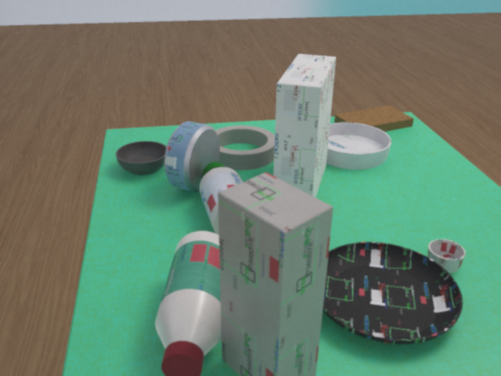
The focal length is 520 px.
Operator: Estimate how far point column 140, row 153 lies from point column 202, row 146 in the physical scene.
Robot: 14.2 cm.
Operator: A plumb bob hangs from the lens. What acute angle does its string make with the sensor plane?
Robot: 30 degrees.
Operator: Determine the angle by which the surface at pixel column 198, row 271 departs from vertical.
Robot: 83 degrees.
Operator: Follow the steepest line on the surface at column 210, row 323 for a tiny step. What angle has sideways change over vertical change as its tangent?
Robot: 30 degrees.
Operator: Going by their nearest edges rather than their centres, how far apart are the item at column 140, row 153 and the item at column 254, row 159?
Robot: 5.6 cm.
